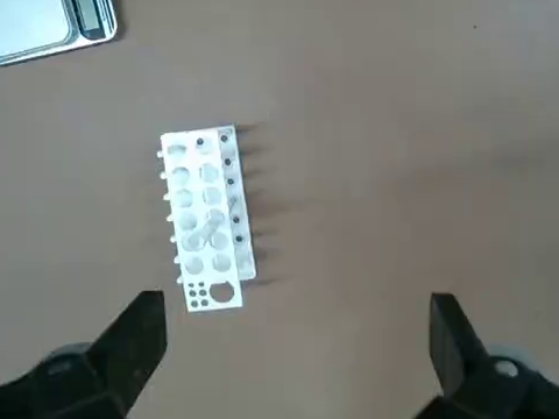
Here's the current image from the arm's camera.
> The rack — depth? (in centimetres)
54.9
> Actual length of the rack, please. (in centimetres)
21.9
